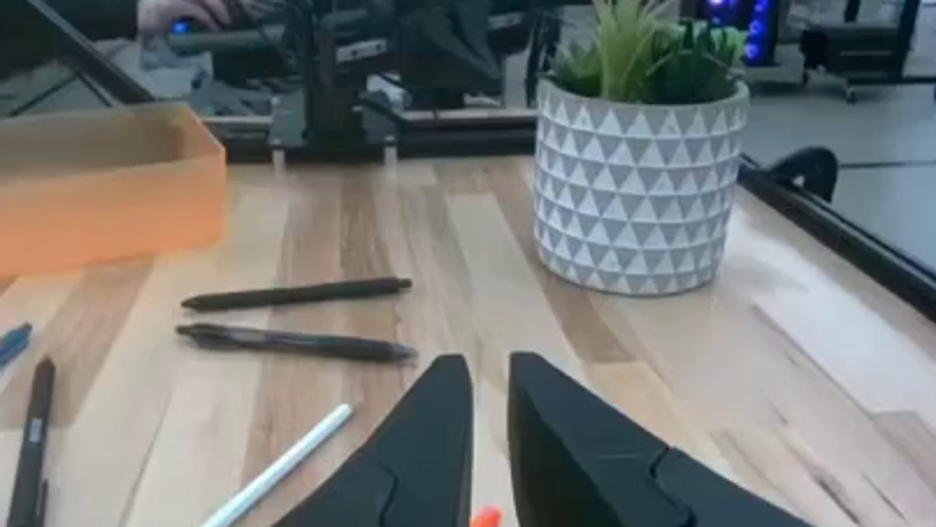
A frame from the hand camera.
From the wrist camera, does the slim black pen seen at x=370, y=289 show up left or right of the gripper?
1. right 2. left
2
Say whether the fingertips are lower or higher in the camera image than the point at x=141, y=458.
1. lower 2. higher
2
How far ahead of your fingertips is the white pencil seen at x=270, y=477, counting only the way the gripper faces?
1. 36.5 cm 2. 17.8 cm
2
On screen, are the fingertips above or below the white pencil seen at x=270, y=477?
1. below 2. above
2
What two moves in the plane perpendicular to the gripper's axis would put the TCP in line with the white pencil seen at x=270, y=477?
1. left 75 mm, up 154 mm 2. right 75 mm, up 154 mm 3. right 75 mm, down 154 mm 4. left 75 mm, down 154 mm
4
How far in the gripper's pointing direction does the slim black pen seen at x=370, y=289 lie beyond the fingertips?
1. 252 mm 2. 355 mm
2
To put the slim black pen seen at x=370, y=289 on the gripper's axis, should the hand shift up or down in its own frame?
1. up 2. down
2
